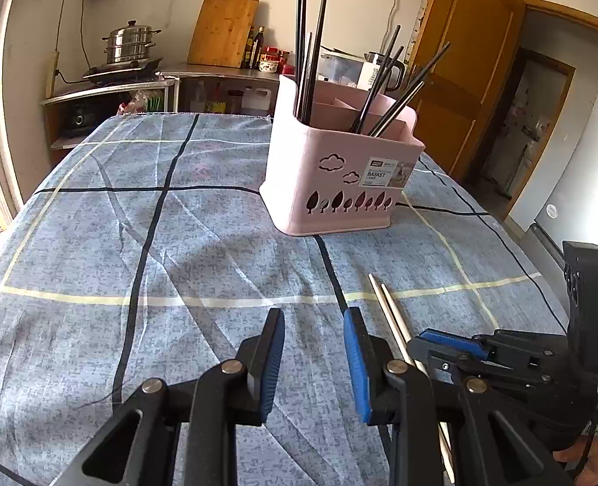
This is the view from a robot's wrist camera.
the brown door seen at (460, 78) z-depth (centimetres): 115.8
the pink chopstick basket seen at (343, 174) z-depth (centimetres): 23.7
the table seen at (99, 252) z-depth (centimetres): 18.8
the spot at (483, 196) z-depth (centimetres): 259.9
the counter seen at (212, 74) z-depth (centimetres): 91.5
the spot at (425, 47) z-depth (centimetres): 102.9
